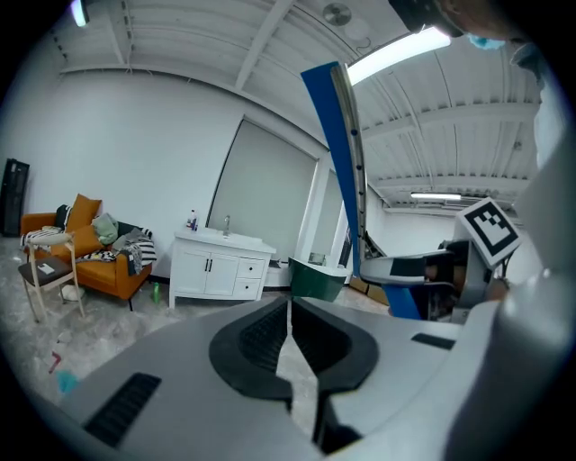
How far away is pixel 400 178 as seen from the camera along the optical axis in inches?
107.53

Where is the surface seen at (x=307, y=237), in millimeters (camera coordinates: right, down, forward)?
(359, 144, 2457)

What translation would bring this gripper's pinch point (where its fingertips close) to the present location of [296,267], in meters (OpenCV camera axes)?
(0.122, 0.512, 1.840)

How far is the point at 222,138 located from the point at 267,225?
1.444 metres

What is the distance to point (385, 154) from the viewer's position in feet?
7.142

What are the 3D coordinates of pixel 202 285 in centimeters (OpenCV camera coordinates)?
(-84.7, 56.6, 117.8)

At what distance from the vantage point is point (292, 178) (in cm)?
234.1

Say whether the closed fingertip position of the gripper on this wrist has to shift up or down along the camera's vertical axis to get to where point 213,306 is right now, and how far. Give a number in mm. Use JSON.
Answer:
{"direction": "down", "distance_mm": 838}

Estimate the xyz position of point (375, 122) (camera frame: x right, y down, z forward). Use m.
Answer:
(1.377, -1.683, 1.579)

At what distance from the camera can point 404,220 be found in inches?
146.88

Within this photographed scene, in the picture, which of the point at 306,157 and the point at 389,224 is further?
the point at 389,224

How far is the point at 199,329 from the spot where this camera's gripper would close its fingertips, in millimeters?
78

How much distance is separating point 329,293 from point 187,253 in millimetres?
1984

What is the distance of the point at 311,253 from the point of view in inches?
107.08

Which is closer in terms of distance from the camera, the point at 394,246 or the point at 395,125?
the point at 395,125

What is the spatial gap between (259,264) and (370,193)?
3709mm

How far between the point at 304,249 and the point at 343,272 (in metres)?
1.257

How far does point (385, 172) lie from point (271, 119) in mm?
2839

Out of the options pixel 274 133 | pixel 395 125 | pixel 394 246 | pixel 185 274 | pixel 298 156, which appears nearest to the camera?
pixel 185 274

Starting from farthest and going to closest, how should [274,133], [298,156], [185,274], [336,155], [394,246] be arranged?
[394,246] → [298,156] → [274,133] → [185,274] → [336,155]

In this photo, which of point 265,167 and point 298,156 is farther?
point 298,156

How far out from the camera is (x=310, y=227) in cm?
247.2

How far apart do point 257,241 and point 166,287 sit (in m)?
1.347

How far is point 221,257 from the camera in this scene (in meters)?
1.251

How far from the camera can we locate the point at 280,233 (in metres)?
2.332

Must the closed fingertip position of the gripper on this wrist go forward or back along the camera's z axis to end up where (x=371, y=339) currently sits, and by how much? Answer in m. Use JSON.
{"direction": "back", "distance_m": 0.063}

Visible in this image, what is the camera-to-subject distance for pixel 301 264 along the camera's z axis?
1893mm
